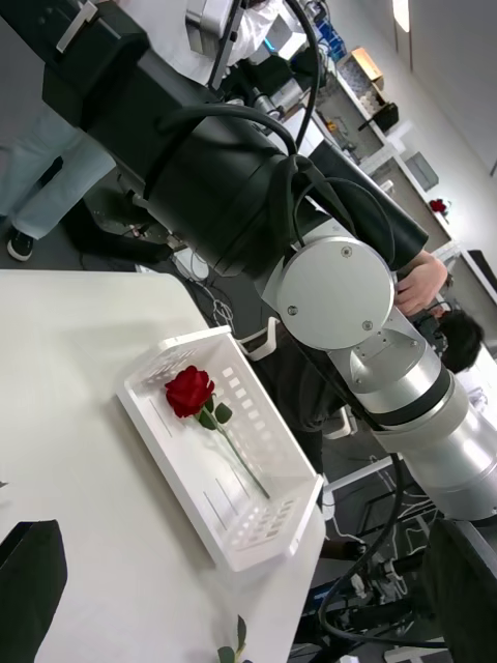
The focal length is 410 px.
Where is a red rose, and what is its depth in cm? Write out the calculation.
Position in the image: (188, 392)
Edges: (172, 406), (209, 376)
Apparent size = sqrt((209 - 172)^2 + (406 - 376)^2) = 48 px
Real size: about 8.3 cm
Depth = focal length * real size / apparent size = 410 * 8.3 / 48 = 70.9 cm
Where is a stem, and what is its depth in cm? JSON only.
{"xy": [217, 427], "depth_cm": 76.5}
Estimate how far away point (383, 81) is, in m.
4.67
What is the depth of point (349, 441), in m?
3.37
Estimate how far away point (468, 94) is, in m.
4.05
